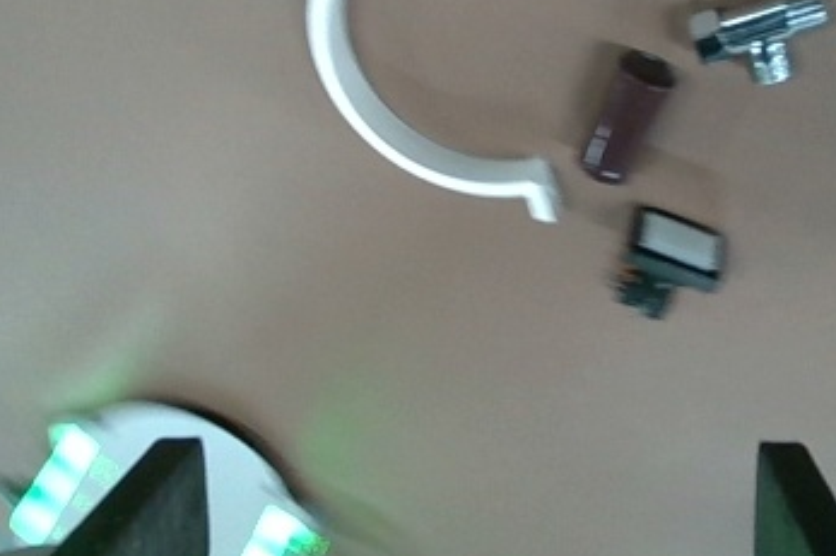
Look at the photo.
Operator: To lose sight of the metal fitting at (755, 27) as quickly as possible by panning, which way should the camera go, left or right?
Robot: Left
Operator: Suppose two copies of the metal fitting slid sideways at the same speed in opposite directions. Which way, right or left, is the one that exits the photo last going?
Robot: Left
